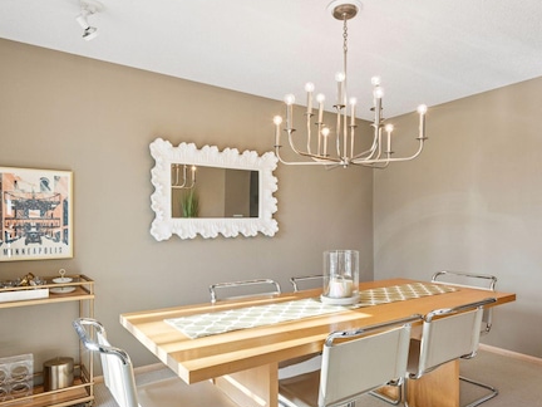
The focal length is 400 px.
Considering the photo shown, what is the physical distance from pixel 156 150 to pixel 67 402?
188 centimetres

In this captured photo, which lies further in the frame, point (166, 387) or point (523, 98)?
point (523, 98)

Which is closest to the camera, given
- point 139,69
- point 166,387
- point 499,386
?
point 166,387

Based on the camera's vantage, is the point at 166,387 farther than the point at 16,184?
No

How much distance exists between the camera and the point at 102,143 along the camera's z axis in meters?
3.15

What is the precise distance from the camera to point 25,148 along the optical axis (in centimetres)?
290

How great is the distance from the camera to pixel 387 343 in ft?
5.48

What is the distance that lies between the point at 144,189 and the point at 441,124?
2.98 metres

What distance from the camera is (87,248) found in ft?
10.1

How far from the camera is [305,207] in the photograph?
420 cm

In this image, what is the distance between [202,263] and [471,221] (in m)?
2.60

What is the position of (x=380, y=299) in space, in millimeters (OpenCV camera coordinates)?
(675, 591, 2385)

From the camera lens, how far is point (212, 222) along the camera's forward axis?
3576mm

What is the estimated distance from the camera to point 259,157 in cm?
386

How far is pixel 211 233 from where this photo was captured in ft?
11.7

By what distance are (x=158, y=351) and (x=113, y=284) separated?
1788mm

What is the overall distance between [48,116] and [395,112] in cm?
334

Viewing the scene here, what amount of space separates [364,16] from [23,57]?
2.29 metres

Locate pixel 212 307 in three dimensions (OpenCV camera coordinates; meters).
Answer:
(-0.33, 0.59, 2.26)

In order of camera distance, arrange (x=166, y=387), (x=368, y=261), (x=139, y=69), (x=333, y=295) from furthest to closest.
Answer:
(x=368, y=261)
(x=139, y=69)
(x=333, y=295)
(x=166, y=387)

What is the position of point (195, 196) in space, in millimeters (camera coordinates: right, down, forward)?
(-641, -51, 3502)

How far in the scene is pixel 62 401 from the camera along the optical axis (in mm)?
2588

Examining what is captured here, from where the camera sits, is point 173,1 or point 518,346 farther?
point 518,346
